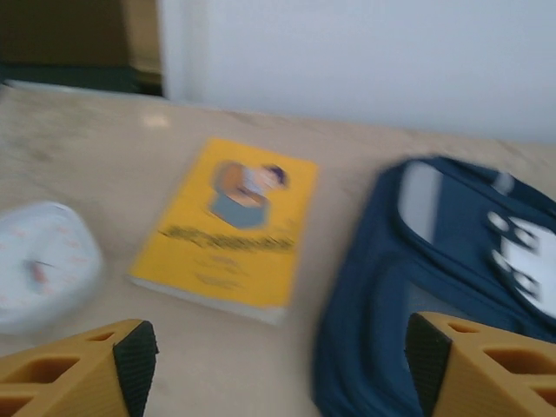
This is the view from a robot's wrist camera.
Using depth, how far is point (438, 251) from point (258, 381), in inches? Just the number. 8
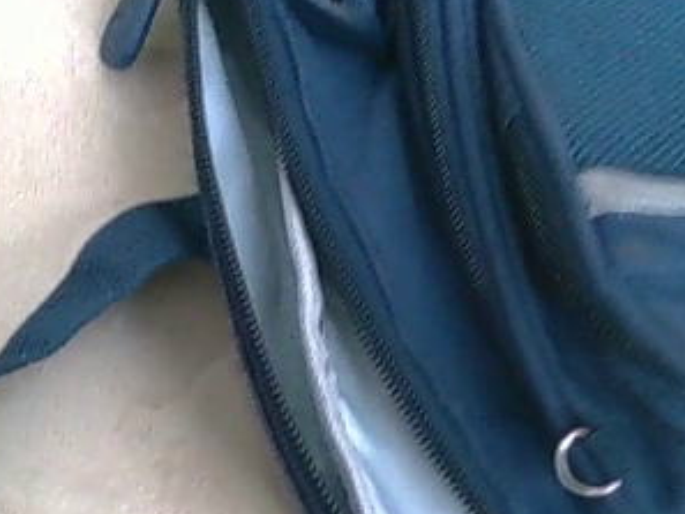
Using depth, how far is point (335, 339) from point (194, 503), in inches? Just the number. 2
